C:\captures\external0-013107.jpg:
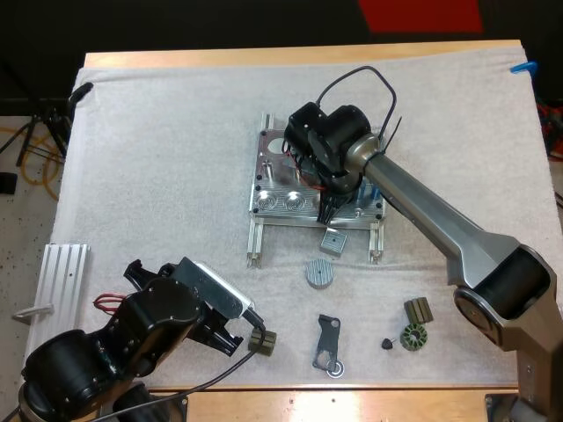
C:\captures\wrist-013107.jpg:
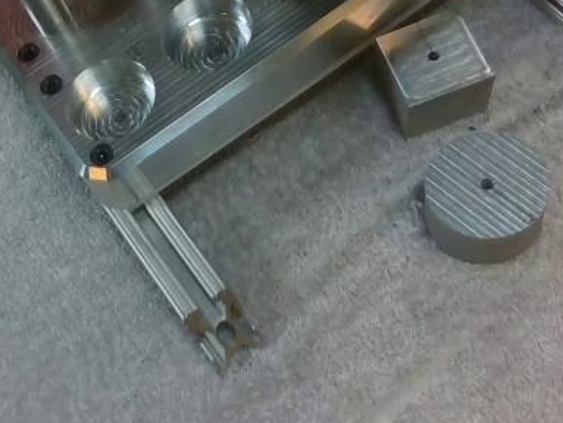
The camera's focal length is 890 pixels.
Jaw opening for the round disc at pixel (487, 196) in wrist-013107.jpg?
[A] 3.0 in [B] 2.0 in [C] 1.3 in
B
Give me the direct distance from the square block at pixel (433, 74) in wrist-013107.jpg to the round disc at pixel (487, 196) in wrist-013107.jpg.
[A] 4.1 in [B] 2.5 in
B
